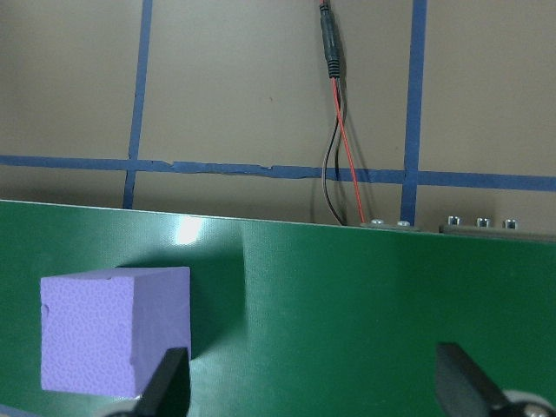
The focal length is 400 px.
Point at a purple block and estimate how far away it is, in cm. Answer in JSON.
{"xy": [113, 321], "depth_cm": 20.1}
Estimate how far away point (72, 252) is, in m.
0.28
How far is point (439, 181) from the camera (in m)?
0.28
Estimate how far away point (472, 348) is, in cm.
20.8
